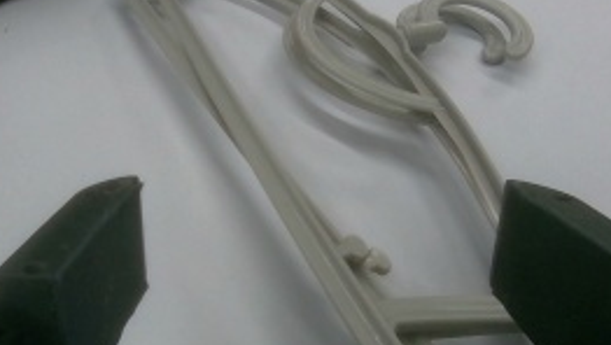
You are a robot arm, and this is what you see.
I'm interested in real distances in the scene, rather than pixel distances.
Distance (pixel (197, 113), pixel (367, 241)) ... 114 mm
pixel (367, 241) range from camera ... 211 mm
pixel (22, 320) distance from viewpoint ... 63 mm
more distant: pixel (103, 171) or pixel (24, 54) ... pixel (24, 54)
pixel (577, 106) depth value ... 272 mm
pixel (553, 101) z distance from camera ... 274 mm
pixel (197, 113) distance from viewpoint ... 263 mm
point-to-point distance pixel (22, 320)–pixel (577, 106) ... 279 mm
